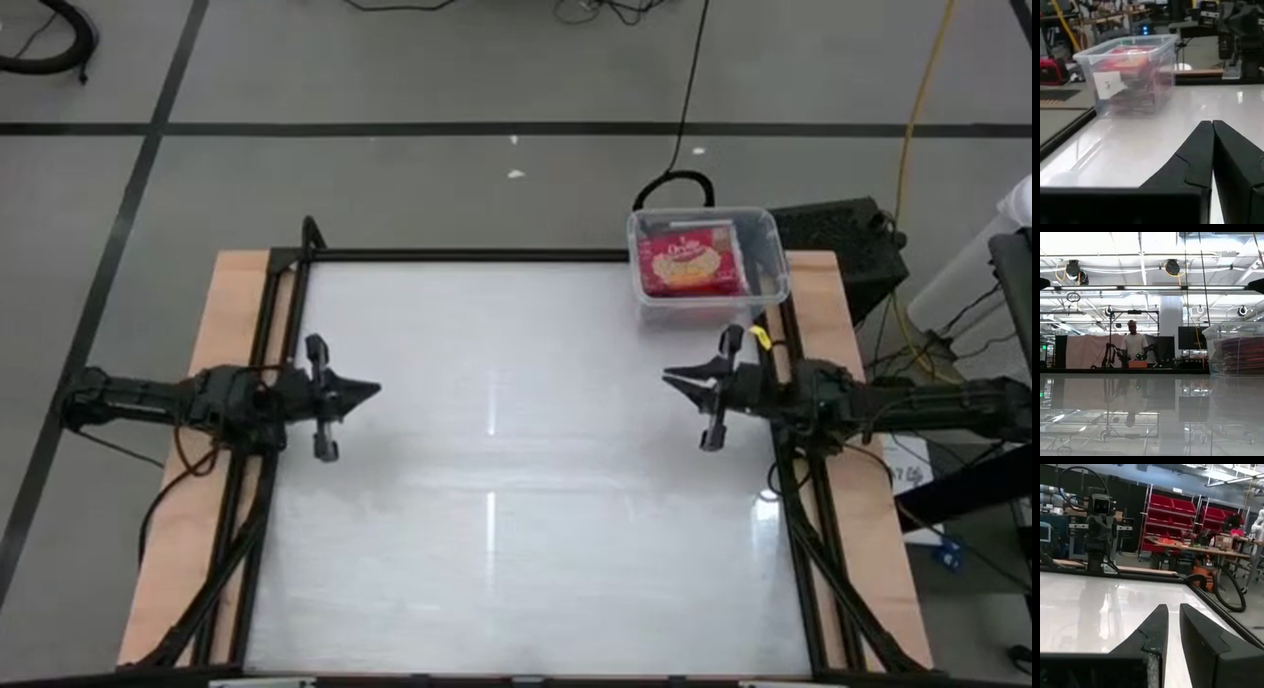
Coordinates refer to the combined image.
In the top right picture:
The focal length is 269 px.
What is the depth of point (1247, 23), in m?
0.523
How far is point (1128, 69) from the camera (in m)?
0.552
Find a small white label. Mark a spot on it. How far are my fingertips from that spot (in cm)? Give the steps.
Where the fingertips would meet: at (1214, 136), depth ≈ 11.0 cm
Small white label: at (1111, 85), depth ≈ 57.2 cm
Forward = object depth - fingertip depth = 57.2 - 11.0 = 46.2 cm
Right of the fingertips ≈ -17.8 cm
Down from the fingertips ≈ -2.8 cm
Total distance = sqrt(forward^2 + right^2 + down^2) = sqrt(46.2^2 + (-17.8)^2 + (-2.8)^2) = 49.6 cm
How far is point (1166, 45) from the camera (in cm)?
60.4
